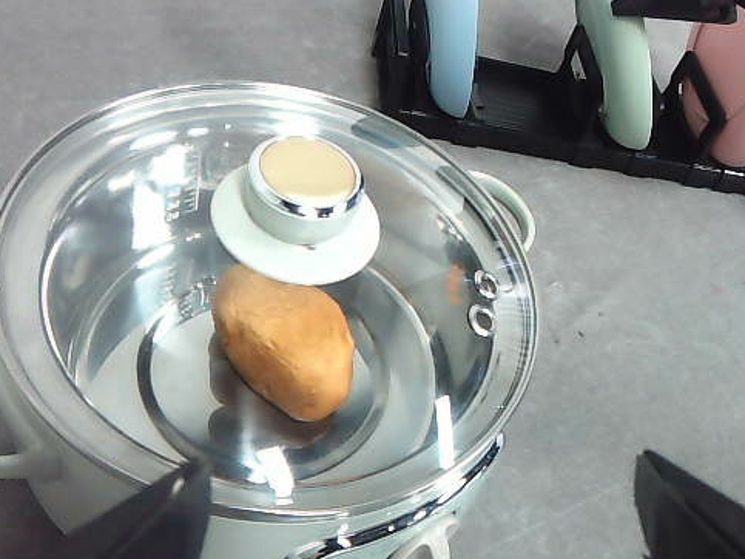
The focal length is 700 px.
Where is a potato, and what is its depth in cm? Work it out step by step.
Pixel: (284, 335)
Edge pixels: (216, 325), (352, 367)
Span in the image = sqrt((352 - 216)^2 + (367 - 325)^2) = 142 px
Actual span ≈ 7.1 cm
Distance from the camera = focal length * actual span / span in the image = 700 * 7.1 / 142 = 35.0 cm
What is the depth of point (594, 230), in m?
0.623
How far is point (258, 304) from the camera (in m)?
0.335
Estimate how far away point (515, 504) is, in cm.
44.1
